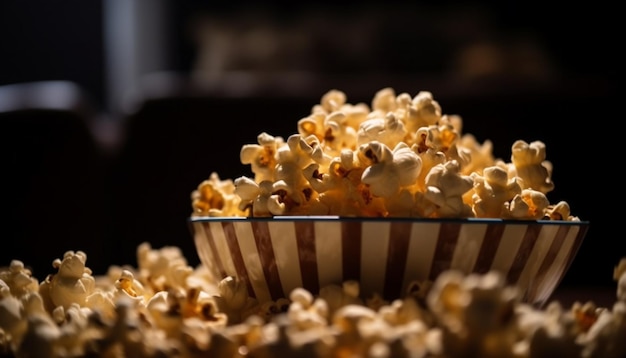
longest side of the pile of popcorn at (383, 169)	0.175 m.
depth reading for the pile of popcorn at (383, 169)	0.647 m.
